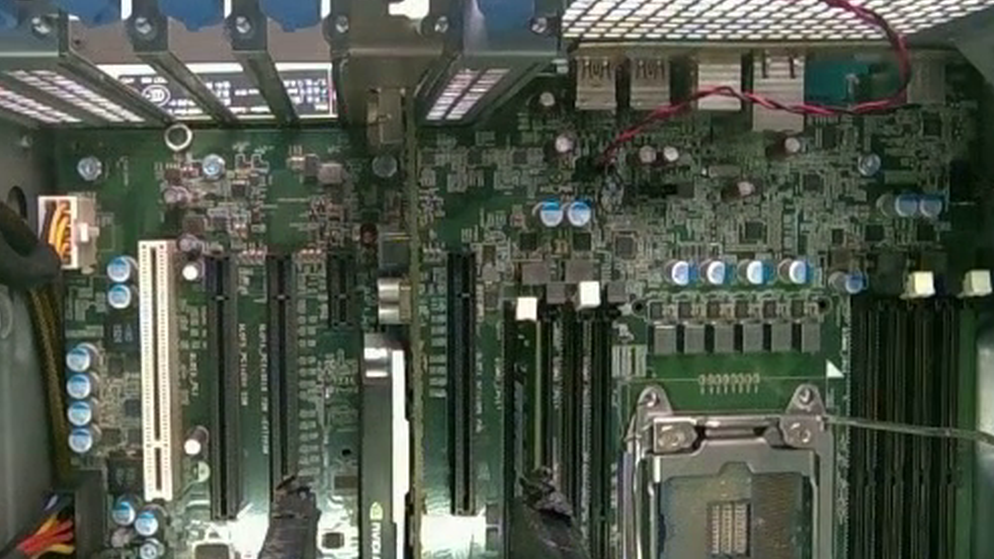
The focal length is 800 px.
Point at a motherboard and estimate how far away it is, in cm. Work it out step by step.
Position in the image: (302, 310)
Edges: (71, 435), (960, 359)
Apparent span = √((960 - 71)² + (435 - 359)²) = 892 px
Physical span ≈ 31.0 cm
Distance = focal length · physical span / apparent span = 800 · 31.0 / 892 = 27.8 cm
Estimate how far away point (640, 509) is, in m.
0.28
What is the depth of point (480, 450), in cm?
27.7
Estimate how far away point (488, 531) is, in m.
0.28
